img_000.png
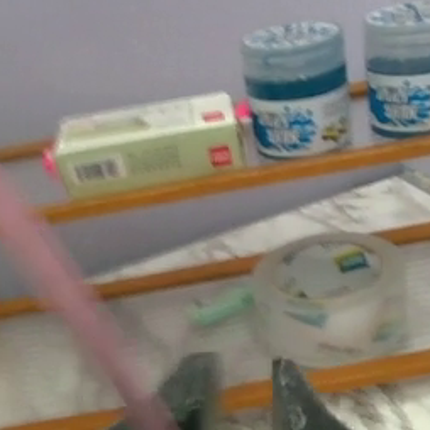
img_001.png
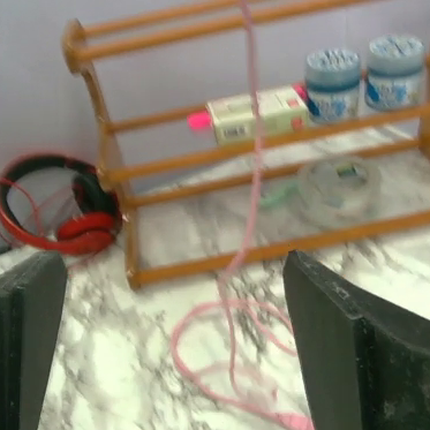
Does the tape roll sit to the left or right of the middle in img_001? right
